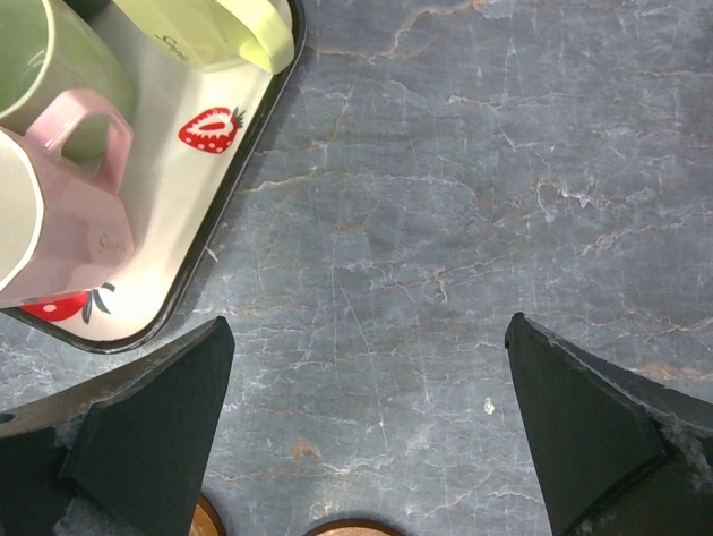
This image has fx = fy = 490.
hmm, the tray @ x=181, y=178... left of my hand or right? Compared with the jaws, the tray @ x=181, y=178 is off to the left.
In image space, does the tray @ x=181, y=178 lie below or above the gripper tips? The tray @ x=181, y=178 appears above the gripper tips in the image.
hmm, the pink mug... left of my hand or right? Compared with the jaws, the pink mug is off to the left.
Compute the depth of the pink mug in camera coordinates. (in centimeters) The pink mug lies at roughly 27.4 cm from the camera.
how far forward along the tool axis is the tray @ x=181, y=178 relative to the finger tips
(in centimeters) Measured along the approach axis, the fingertips are short of the tray @ x=181, y=178 by 16.4 cm.
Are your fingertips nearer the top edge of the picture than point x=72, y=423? Yes.
